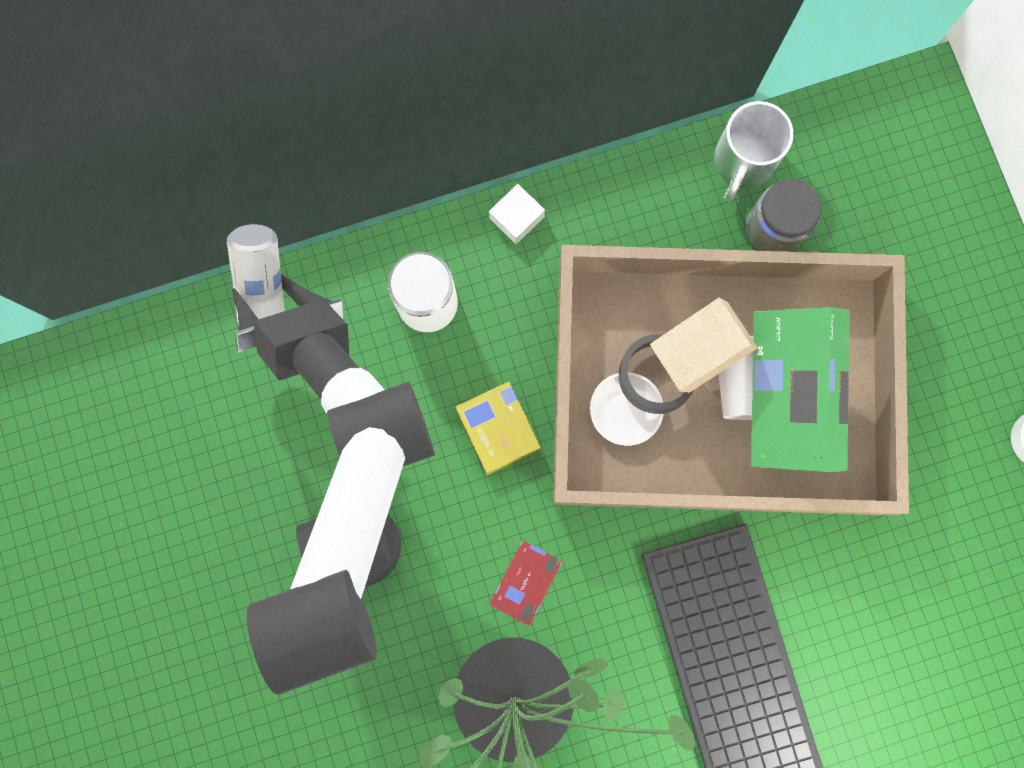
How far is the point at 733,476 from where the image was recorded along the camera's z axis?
1.33 m

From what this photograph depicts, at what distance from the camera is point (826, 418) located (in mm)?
1199

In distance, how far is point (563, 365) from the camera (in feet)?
4.19

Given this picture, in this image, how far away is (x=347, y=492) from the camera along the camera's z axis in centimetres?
95.8

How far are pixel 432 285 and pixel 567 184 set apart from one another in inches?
9.76

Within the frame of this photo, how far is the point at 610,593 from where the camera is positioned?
1313 millimetres

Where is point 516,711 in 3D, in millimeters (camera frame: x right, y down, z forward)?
(4, 317, 1072)

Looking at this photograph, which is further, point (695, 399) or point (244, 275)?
point (695, 399)

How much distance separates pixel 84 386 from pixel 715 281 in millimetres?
784

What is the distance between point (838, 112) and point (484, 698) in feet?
2.75

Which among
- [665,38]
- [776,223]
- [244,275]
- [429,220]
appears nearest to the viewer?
[244,275]

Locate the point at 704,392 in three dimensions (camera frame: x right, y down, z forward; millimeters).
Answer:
(234, 10, 1343)

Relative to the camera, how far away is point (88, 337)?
1.36 m

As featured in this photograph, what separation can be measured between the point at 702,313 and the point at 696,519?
0.846 ft

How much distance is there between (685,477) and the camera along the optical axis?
1.33 meters

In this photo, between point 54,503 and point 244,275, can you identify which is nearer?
point 244,275

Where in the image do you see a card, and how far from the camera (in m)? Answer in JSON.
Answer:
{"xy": [525, 583], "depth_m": 1.314}

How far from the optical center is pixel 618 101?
79.21 inches

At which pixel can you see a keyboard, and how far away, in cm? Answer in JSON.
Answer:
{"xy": [730, 653], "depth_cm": 128.9}
